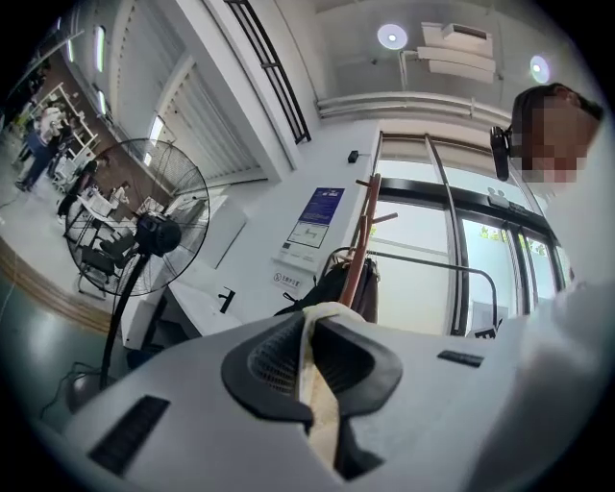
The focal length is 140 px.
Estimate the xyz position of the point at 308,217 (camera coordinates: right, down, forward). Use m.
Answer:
(0.023, -0.201, 1.241)

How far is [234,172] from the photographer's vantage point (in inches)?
95.70

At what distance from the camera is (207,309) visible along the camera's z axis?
0.775m

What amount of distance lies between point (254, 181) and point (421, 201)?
7.552 ft

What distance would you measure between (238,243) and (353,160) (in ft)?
5.096

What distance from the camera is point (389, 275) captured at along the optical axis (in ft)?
3.582

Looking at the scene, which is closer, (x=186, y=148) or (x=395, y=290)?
(x=395, y=290)

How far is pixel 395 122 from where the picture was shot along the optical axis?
2.079 m

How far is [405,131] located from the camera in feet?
6.955

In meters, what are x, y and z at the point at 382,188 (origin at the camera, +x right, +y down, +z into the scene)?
(0.875, -0.595, 1.494)

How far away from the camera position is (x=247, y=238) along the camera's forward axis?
1387 millimetres

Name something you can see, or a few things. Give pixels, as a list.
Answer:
- cloth [318, 383]

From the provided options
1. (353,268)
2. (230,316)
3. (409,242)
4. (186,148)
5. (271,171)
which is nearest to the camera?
(353,268)

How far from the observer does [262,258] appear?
3.884 ft

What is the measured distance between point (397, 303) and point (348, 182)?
1167 mm

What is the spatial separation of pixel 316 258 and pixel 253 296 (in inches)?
21.92

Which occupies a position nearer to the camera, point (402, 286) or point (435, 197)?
point (402, 286)

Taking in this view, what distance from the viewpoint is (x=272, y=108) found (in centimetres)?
127.2
